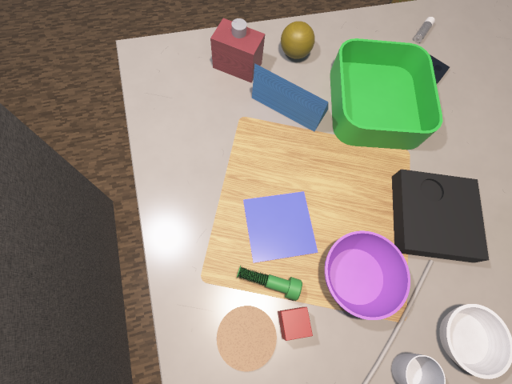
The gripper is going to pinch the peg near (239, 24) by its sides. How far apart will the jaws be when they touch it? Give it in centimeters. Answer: roughly 2.6 centimetres
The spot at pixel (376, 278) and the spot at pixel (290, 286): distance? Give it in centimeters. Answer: roughly 14.4 centimetres
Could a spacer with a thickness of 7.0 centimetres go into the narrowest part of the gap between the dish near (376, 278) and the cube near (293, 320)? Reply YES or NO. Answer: NO
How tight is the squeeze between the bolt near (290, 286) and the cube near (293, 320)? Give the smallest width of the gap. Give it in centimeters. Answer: roughly 1.0 centimetres
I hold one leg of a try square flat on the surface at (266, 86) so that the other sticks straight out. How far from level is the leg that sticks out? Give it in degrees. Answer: roughly 0 deg
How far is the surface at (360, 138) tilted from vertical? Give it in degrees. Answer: roughly 0 deg
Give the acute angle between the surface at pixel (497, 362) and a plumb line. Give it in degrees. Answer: roughly 16 deg
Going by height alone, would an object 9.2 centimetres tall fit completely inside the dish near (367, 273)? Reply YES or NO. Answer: NO
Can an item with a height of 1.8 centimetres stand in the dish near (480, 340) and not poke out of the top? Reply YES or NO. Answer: YES
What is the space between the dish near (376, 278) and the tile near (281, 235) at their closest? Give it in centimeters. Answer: roughly 2.0 centimetres
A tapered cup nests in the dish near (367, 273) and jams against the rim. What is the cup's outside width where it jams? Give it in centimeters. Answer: roughly 11.6 centimetres
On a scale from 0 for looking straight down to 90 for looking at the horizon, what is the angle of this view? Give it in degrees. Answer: roughly 20 deg
